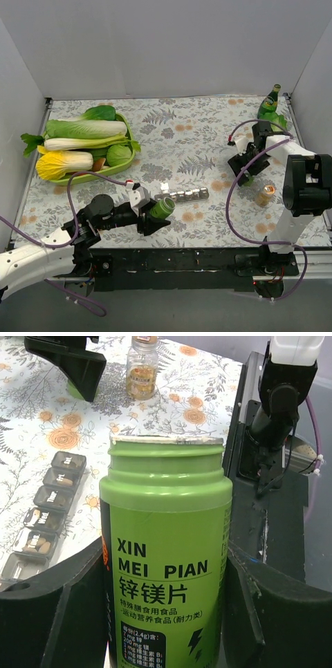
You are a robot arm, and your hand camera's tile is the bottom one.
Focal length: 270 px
measured depth of the strip seen at column 46, row 518 = 0.298m
measured distance the strip seen at column 46, row 518 to point column 41, row 564 = 0.049m
proximity winner point column 41, row 564 vs point column 210, row 390 = Point column 41, row 564
point column 265, row 486 z distance from camera = 0.400m
point column 265, row 486 to point column 101, row 502 straight line = 0.351m
point column 201, row 478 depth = 0.084m
